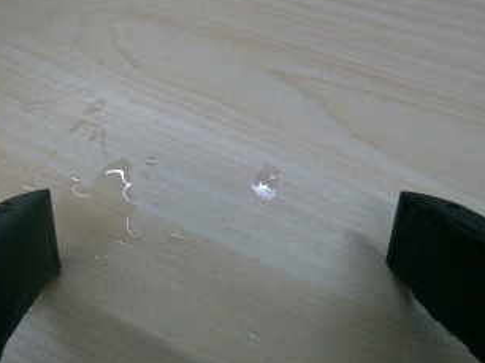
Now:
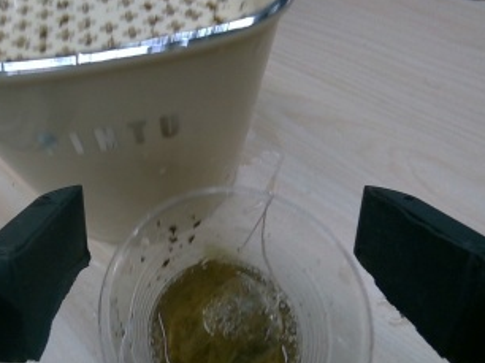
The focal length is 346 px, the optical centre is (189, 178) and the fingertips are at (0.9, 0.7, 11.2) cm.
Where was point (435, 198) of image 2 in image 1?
[139, 71]
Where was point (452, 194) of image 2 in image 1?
[169, 60]
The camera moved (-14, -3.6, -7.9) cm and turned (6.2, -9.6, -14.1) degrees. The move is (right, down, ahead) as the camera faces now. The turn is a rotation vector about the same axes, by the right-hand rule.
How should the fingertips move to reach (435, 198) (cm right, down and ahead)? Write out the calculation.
Match in image 1: (139, 71)
Lens distortion: small
Without the rotation = (139, 71) rotated by (-6.2, 9.6, 14.1) degrees = (219, 109)
Disparity in x = 219 - 435 = -216 px
Pixels from centre = 219 - 189 = 30 px
Depth = (focal length * move right - pixels from centre * move ahead) / disparity = (346 * (-14) - 30 * (-7.9)) / (-216) = (-4844 - (-237)) / (-216) = -4607 / (-216) = 21.3 cm
Right of the camera ~ 15.3 cm
Down from the camera ~ 1.3 cm
Offset = (right, down, depth) - fingertips = (15.3, 1.3, 21.3) - (0.9, 0.7, 11.2) = (14.4, 0.6, 10.1) cm
Between the fingers? no
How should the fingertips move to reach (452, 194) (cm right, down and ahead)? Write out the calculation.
Match in image 1: (169, 60)
Lens distortion: small
Without the rotation = (169, 60) rotated by (-6.2, 9.6, 14.1) degrees = (251, 105)
Disparity in x = 251 - 452 = -201 px
Pixels from centre = 251 - 189 = 62 px
Depth = (focal length * move right - pixels from centre * move ahead) / disparity = (346 * (-14) - 62 * (-7.9)) / (-201) = (-4844 - (-489.8)) / (-201) = -4354.2 / (-201) = 21.7 cm
Right of the camera ~ 16.7 cm
Down from the camera ~ 1.0 cm
Offset = (right, down, depth) - fingertips = (16.7, 1.0, 21.7) - (0.9, 0.7, 11.2) = (15.8, 0.3, 10.5) cm
Between the fingers? no
